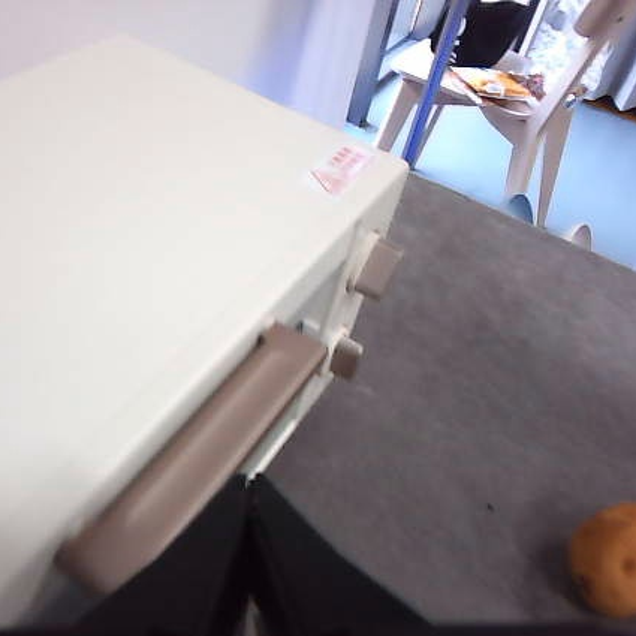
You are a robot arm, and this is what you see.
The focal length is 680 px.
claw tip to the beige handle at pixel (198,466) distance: 11.2cm
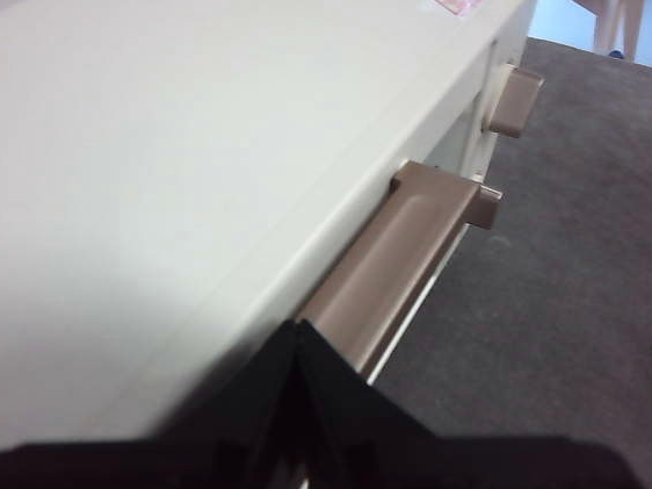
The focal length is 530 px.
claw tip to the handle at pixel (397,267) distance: 4.7cm
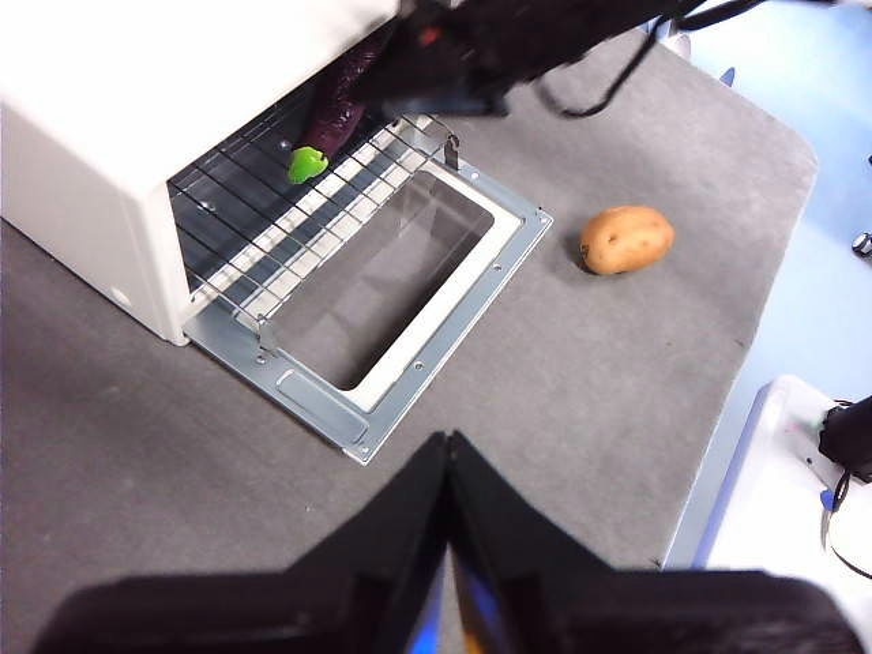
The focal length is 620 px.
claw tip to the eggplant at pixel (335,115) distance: 40.6cm
